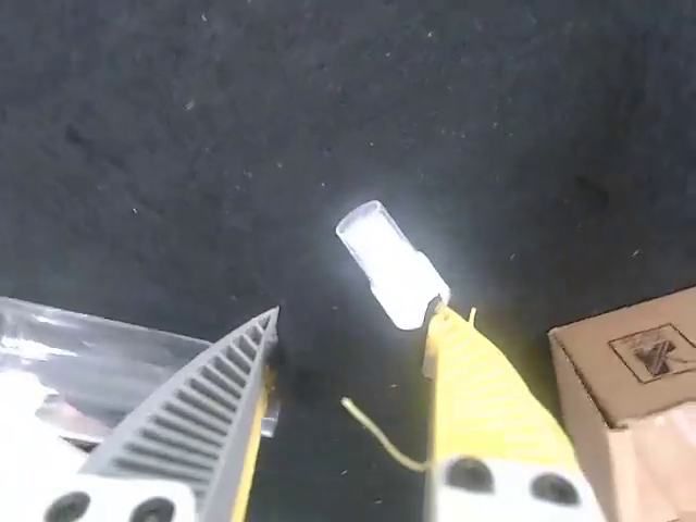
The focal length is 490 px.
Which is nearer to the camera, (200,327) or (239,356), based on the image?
(239,356)

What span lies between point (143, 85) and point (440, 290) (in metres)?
0.12

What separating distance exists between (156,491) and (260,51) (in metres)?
0.12

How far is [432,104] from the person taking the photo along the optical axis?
6.26 inches

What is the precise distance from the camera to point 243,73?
0.15 meters

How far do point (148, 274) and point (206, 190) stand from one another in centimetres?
4.2

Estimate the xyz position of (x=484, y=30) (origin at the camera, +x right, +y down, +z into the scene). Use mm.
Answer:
(44, -66, 147)

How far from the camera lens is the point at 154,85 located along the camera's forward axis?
153mm

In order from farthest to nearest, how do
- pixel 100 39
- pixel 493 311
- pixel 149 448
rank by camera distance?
pixel 493 311
pixel 100 39
pixel 149 448

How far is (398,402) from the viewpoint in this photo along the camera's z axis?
212 millimetres

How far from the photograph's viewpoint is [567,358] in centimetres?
18.0

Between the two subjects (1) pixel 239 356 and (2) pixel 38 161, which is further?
(2) pixel 38 161

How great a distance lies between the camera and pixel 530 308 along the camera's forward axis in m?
0.19

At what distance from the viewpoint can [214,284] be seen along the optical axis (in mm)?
187

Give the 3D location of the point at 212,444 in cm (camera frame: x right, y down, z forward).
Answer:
(-2.2, 3.4, 8.9)

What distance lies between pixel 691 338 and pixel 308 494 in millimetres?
176

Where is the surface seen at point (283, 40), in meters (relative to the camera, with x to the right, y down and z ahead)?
(-0.016, -0.063, 0.148)

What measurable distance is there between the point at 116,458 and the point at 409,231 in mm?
122

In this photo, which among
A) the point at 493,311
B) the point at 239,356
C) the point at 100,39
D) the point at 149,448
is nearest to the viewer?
the point at 149,448

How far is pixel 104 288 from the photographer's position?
18.7 centimetres

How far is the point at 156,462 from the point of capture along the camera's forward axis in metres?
0.08

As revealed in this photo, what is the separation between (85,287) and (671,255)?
0.711 ft
